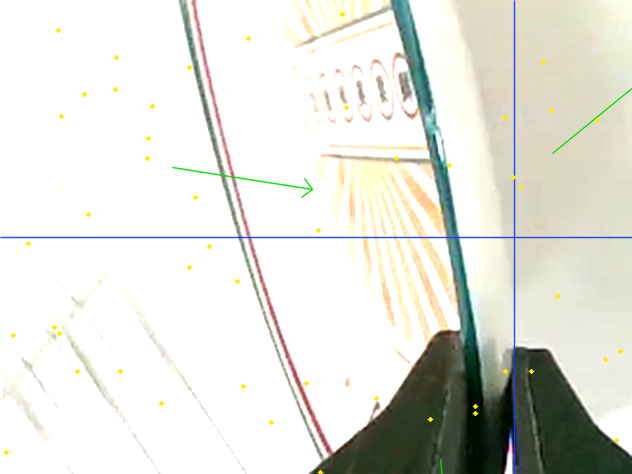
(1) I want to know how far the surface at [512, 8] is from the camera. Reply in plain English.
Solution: Around 22 cm.
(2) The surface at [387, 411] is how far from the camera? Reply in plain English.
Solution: Its depth is about 11 cm.
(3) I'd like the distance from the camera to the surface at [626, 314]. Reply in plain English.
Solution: 22 cm or so.
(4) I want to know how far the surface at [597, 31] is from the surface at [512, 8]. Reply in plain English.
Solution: 2 cm
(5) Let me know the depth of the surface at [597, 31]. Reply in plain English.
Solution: Its depth is about 20 cm.
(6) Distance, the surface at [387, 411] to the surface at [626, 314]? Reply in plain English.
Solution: My estimate is 13 cm.
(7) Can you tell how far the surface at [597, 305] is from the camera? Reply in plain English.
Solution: 23 cm.
